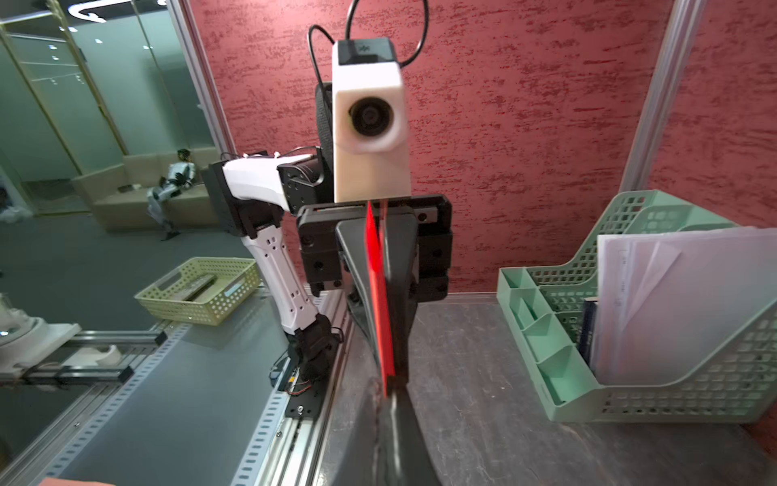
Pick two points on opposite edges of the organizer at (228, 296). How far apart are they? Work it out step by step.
Actual span ≈ 32.6 cm
Edge pixels: (141, 290), (251, 292)
Span in the image = √((251 − 141)² + (292 − 290)²) = 110 px
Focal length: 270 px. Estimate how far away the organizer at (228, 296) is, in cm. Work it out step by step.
Depth = focal length × actual span / span in the image = 270 × 32.6 / 110 = 80.0 cm
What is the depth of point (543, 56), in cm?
58.1
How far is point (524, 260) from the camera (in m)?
0.798
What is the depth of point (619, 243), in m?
0.424
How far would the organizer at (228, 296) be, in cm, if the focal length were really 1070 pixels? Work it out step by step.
Depth = focal length × actual span / span in the image = 1070 × 32.6 / 110 = 317.1 cm
